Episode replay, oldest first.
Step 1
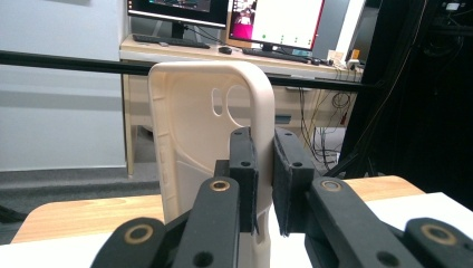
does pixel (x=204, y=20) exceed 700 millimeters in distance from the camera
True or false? True.
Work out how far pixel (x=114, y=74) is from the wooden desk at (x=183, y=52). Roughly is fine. ~358 millimeters.
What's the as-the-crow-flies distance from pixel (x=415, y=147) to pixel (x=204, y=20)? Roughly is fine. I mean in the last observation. ~1521 millimeters.
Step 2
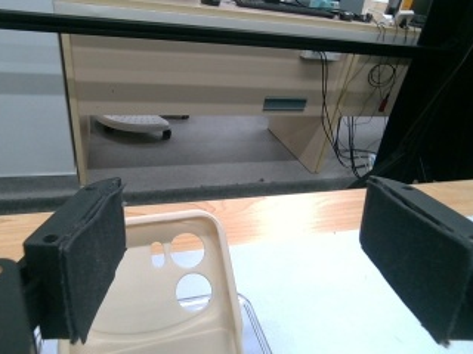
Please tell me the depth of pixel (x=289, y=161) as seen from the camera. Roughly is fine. ~1837 millimeters.
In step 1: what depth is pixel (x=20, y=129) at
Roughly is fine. ~1159 millimeters.
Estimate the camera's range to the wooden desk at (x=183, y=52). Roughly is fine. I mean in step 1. ~1250 millimeters.
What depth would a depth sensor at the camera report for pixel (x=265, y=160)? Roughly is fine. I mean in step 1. ~105 millimeters.
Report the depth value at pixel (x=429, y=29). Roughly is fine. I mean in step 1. ~1203 millimeters.
